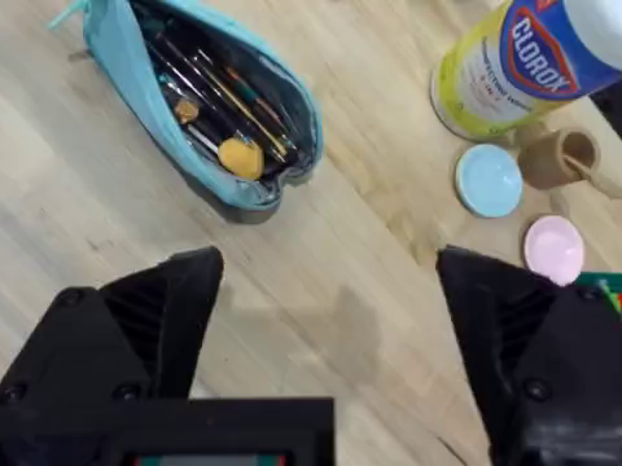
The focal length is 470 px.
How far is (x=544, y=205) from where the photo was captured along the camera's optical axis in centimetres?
53.1

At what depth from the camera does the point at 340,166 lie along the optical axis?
46.7 cm

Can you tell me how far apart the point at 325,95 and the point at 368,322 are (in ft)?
0.752

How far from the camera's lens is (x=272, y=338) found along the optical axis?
1.420ft

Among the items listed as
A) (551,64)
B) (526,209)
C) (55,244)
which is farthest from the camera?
(526,209)

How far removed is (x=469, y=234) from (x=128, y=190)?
0.338m

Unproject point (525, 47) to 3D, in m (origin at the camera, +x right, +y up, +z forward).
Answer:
(0.168, 0.146, 0.365)

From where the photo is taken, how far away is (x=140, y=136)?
420 mm

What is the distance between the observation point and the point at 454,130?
0.500 meters

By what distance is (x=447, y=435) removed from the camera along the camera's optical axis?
1.539ft

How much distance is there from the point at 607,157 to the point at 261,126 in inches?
16.96

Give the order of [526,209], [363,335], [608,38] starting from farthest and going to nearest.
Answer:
[526,209] → [363,335] → [608,38]

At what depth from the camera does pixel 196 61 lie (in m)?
0.399

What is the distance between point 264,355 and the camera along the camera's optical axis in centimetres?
43.0

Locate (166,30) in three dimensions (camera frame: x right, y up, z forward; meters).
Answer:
(-0.118, 0.167, 0.390)

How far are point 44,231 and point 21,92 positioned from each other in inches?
4.61

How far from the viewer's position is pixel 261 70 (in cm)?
37.9

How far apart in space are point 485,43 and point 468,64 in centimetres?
2.7

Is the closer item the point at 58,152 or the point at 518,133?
the point at 58,152

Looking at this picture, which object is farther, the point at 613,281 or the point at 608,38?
the point at 613,281

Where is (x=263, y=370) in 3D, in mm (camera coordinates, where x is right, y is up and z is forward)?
(-42, -124, 428)

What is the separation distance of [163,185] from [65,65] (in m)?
0.130

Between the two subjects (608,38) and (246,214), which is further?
(246,214)
